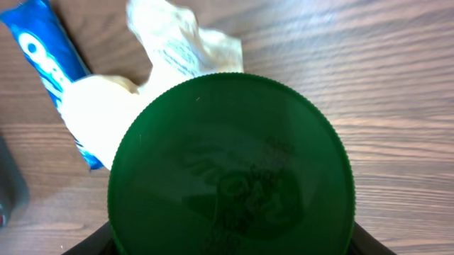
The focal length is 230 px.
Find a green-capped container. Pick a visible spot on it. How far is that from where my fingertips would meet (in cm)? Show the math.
Where the fingertips would meet: at (225, 209), depth ≈ 9.5 cm
Green-capped container: at (230, 184), depth ≈ 6.2 cm
Forward = object depth - fingertip depth = 6.2 - 9.5 = -3.3 cm
Right of the fingertips ≈ 0.2 cm
Down from the fingertips ≈ -1.9 cm
Straight-line distance = √(forward² + right² + down²) = √((-3.3)² + 0.2² + (-1.9)²) = 3.8 cm
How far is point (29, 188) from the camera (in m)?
0.339
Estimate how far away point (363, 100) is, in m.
0.244
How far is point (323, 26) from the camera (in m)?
0.226
